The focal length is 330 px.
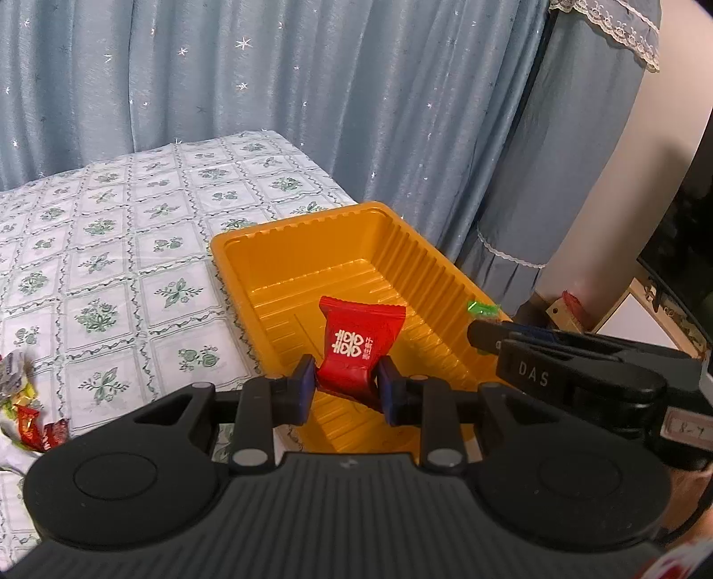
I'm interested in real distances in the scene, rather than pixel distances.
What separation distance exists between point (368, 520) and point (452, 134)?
4.130ft

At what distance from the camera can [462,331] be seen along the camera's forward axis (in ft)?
1.053

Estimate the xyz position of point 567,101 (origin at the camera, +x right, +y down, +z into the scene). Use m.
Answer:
(0.705, -0.577, 0.776)

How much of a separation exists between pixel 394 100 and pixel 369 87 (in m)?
0.079

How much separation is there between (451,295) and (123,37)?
28.38 inches

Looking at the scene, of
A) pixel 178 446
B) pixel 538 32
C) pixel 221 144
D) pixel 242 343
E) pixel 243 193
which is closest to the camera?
pixel 178 446

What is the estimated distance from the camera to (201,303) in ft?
1.060

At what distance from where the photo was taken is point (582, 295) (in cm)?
131.2

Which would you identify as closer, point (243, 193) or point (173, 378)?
point (173, 378)

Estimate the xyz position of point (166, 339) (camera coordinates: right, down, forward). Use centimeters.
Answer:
(-17.4, 5.5, 28.4)

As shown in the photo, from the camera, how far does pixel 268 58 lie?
597mm

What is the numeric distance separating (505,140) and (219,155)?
1.043 m

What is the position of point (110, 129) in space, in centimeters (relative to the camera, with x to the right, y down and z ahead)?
(-48.5, -31.3, 50.1)

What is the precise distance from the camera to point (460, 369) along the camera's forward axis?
0.318m

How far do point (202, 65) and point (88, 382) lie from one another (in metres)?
0.672

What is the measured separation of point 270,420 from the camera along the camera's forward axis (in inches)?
3.03

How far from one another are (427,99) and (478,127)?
0.226 m

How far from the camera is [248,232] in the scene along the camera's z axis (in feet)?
1.050

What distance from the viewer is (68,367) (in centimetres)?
23.0

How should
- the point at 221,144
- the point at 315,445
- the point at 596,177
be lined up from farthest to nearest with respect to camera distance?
the point at 596,177 → the point at 221,144 → the point at 315,445

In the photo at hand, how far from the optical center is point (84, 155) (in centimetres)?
50.1

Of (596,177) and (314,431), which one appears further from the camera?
(596,177)

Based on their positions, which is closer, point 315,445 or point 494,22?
point 315,445
